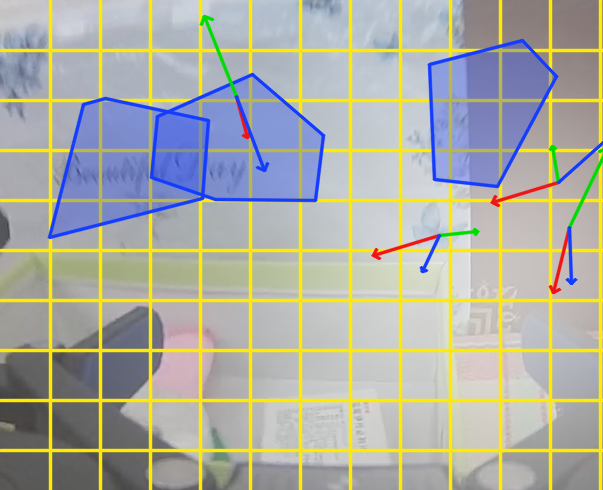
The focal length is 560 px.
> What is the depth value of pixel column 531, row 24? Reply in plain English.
The depth is 32 cm.
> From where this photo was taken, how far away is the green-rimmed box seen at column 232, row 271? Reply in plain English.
Roughly 33 cm.
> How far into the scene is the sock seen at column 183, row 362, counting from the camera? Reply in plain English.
The depth is 33 cm.
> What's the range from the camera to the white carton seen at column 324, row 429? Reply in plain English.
Looks like 29 cm.
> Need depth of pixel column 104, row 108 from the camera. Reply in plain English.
Approximately 40 cm.
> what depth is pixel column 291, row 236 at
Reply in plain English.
Depth: 40 cm.
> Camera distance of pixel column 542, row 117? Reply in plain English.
Estimated at 34 cm.
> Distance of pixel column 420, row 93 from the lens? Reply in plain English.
35 cm, roughly.
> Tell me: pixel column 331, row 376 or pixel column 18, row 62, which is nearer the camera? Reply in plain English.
The nearer one is pixel column 331, row 376.
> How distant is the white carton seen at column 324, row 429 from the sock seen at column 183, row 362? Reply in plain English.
The distance is about 10 cm.
